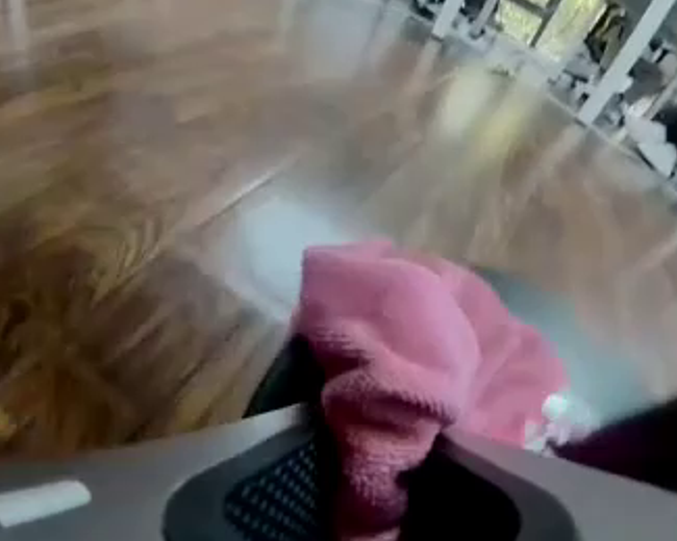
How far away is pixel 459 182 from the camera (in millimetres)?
304

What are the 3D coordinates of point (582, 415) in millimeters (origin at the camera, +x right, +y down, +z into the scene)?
(141, 89, 146)

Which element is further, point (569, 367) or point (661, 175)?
point (661, 175)

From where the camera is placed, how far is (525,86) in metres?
0.918

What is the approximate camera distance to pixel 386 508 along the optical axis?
77mm

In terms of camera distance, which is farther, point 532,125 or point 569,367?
point 532,125

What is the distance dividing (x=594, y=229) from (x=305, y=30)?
628mm

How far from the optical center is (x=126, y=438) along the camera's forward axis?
0.367 feet

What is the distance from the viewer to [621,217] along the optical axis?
1.366 ft

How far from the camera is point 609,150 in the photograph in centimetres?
76.6

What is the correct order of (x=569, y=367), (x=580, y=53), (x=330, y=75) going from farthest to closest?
(x=580, y=53) → (x=330, y=75) → (x=569, y=367)

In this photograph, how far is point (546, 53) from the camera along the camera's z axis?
2212 millimetres

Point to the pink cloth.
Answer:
[407, 340]

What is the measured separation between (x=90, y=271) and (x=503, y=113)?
69.5cm

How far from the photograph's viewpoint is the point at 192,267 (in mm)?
169

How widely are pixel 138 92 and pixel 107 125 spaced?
0.218 feet

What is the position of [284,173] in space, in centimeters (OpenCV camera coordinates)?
(-4.3, -7.5, 23.7)

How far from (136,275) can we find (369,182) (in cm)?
18.7
